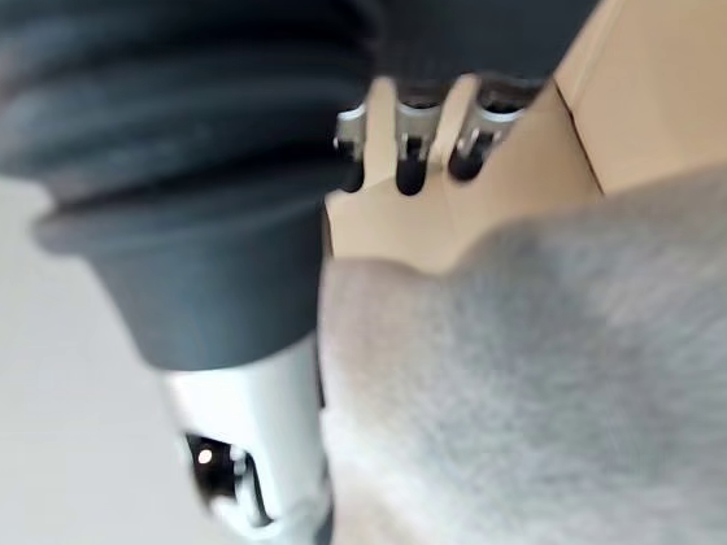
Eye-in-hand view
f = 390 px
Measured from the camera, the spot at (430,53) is 72 mm away.
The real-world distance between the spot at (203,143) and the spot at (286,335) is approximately 38 mm.
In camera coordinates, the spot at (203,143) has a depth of 54 mm.
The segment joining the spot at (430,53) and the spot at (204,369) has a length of 75 mm.
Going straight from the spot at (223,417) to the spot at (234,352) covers 19 mm.
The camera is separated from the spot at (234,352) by 75 mm.
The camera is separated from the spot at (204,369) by 78 mm.
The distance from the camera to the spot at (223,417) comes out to 84 mm.
